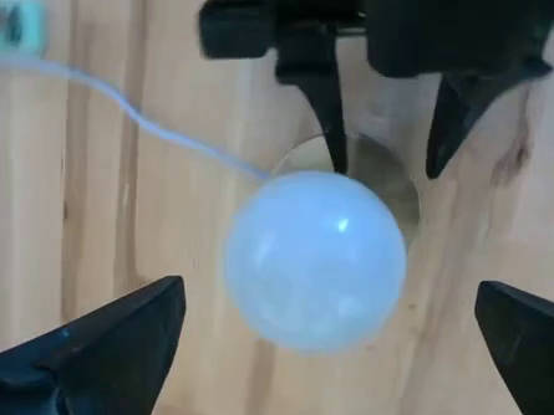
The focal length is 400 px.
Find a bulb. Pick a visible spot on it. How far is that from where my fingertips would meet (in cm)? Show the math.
Where the fingertips would meet: at (320, 298), depth ≈ 11.0 cm
Bulb: at (299, 302), depth ≈ 12.4 cm
Ahead = object depth - fingertip depth = 12.4 - 11.0 = 1.4 cm
Right of the fingertips ≈ -0.5 cm
Down from the fingertips ≈ 0.4 cm
Straight-line distance = sqrt(ahead^2 + right^2 + down^2) = sqrt(1.4^2 + (-0.5)^2 + 0.4^2) = 1.5 cm
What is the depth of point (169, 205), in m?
0.28
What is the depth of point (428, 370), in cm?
27.1
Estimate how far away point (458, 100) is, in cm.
20.0
